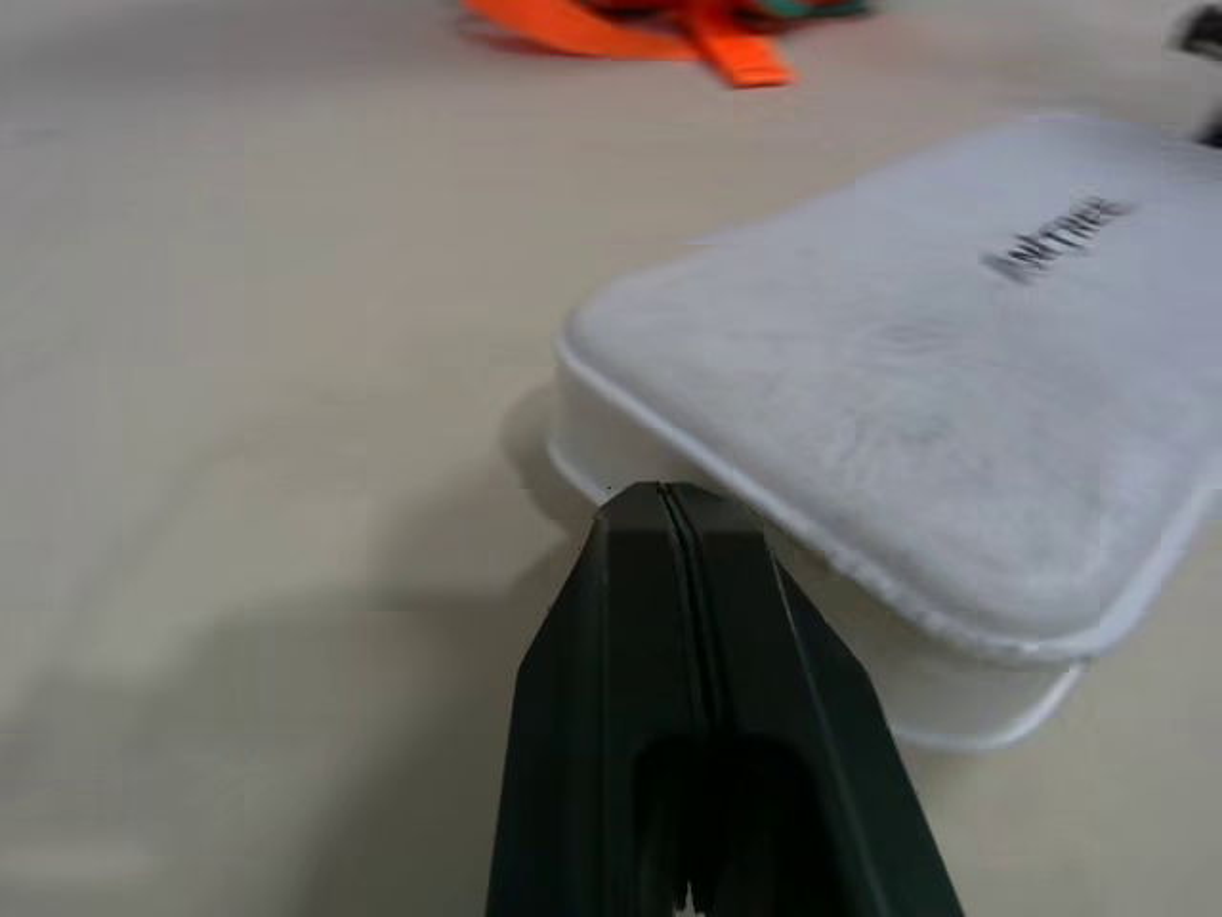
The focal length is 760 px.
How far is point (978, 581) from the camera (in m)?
0.081
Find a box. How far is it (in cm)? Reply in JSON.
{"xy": [898, 383], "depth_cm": 10.6}
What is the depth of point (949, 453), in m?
0.095
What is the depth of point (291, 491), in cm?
13.2
